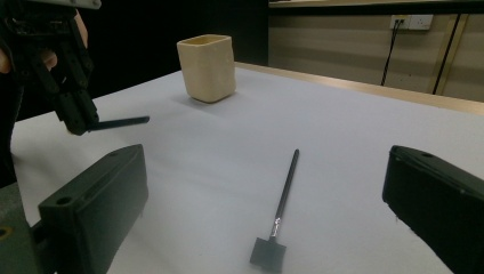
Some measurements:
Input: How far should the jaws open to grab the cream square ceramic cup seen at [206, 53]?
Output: I'd put it at 9.7 cm.
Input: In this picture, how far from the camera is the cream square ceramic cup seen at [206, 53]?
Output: I'd estimate 42.3 cm.
